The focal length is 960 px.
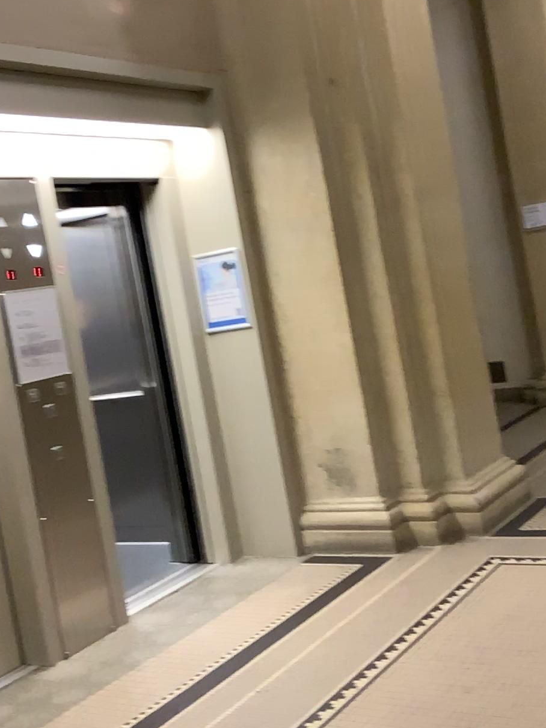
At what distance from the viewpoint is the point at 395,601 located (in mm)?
4288

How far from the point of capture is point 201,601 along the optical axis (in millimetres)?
4801

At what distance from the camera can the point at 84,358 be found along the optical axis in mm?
4811

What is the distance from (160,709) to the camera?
3639mm

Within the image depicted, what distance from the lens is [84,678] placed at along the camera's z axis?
4.16 meters

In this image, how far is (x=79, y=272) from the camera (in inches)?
189

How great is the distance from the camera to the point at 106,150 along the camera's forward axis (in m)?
4.86

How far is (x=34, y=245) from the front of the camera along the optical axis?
451 cm
